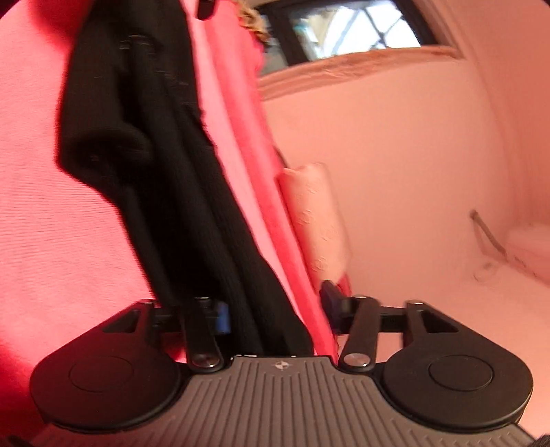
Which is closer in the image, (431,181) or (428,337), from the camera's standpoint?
(428,337)

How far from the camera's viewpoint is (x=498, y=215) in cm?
139.7

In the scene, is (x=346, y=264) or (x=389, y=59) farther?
(x=389, y=59)

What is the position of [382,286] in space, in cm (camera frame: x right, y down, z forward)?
(66.8, 40.2, 155.5)

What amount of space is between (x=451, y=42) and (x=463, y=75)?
301 mm

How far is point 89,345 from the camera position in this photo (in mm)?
51

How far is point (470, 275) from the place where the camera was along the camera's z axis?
1.426 metres

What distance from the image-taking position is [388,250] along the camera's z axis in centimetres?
153.0

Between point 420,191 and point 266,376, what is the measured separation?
1701mm

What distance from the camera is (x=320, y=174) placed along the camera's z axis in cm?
103.5

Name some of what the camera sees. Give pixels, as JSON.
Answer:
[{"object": "pants", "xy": [165, 165]}]

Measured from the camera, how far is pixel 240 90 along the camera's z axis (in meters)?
0.915

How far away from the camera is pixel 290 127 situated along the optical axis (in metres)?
1.506

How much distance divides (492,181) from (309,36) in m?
1.802

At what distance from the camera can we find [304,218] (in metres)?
0.978

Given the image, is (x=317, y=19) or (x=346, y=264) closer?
(x=346, y=264)

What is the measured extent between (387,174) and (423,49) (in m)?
1.019

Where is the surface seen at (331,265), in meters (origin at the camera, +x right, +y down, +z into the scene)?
(0.208, 0.161, 1.005)
